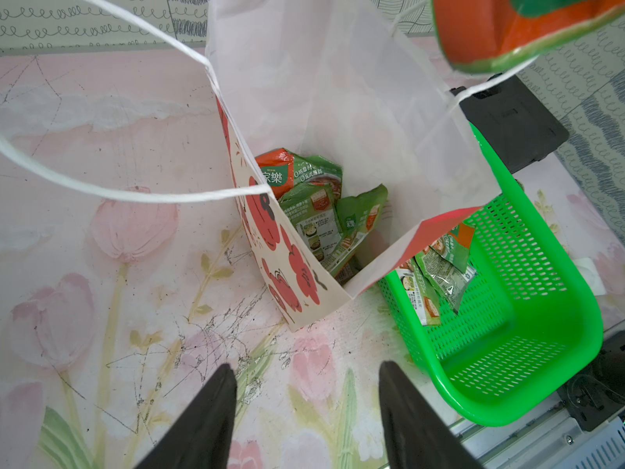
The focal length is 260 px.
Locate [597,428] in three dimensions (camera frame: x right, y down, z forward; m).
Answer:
(0.408, 0.259, 0.390)

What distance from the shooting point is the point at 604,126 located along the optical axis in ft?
1.914

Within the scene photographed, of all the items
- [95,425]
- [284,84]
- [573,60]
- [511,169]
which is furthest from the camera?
[573,60]

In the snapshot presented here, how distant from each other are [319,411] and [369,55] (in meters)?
0.367

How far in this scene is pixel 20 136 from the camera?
37.6 cm

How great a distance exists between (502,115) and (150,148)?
64.3 centimetres

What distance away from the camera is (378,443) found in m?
0.331

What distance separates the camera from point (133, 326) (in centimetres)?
32.2

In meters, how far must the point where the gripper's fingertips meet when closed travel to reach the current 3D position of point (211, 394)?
0.034

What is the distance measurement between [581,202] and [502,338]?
39.1 centimetres

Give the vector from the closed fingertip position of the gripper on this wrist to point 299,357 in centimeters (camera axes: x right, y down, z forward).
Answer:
(-1.6, 10.1, 25.1)

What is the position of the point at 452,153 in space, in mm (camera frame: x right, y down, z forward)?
(99, -54, 186)

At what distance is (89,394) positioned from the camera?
291 mm

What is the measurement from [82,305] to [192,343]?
5.55 inches

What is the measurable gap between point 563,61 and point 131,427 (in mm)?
1031

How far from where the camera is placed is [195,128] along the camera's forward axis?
0.443 metres

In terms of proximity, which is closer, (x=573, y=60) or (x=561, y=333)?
(x=561, y=333)

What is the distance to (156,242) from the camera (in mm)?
363

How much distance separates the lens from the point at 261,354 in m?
0.339

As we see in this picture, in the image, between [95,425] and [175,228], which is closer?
[95,425]

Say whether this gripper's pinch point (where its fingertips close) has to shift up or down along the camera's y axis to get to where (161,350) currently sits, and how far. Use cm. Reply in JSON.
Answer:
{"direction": "down", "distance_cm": 8.4}

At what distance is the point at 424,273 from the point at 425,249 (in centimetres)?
3.1

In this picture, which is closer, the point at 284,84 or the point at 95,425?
the point at 284,84

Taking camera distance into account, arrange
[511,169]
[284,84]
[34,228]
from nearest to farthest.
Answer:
1. [284,84]
2. [34,228]
3. [511,169]

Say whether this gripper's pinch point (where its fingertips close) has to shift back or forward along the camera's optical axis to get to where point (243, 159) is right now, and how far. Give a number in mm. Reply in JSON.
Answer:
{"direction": "forward", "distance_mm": 56}

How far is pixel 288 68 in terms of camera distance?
9.73 inches

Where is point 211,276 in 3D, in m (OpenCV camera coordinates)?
(-0.140, 0.054, 0.361)
